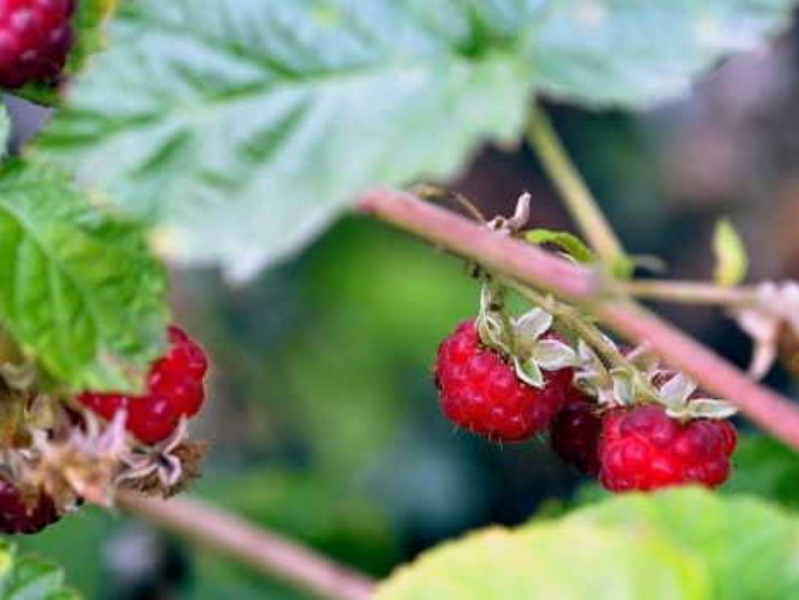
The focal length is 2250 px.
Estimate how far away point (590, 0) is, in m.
0.259
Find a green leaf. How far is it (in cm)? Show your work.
Position in the image: (74, 282)
Opposite edges: (4, 172), (139, 384)
Apparent span = sqrt((139 - 4)**2 + (384 - 172)**2) = 251 px
Real span ~ 3.1 cm
Distance from the camera = focal length * real span / apparent span = 2250 * 3.1 / 251 = 27.8 cm
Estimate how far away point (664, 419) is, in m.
0.296
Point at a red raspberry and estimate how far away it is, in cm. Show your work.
Position in the image: (662, 450)
Opposite edges: (600, 450), (732, 450)
Apparent span = 732 - 600 = 132 px
Real span ~ 1.7 cm
Distance from the camera = focal length * real span / apparent span = 2250 * 1.7 / 132 = 29.0 cm
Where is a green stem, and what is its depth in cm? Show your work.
Position in the image: (571, 187)
Opposite edges: (530, 112), (616, 264)
Apparent span = sqrt((616 - 530)**2 + (264 - 112)**2) = 175 px
Real span ~ 2.0 cm
Distance from the camera = focal length * real span / apparent span = 2250 * 2.0 / 175 = 25.7 cm
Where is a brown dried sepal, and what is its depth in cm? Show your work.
Position in the image: (170, 472)
Opposite edges: (136, 491), (210, 444)
Apparent span = sqrt((210 - 136)**2 + (491 - 444)**2) = 88 px
Real span ~ 1.1 cm
Distance from the camera = focal length * real span / apparent span = 2250 * 1.1 / 88 = 28.1 cm
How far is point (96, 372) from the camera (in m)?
0.274
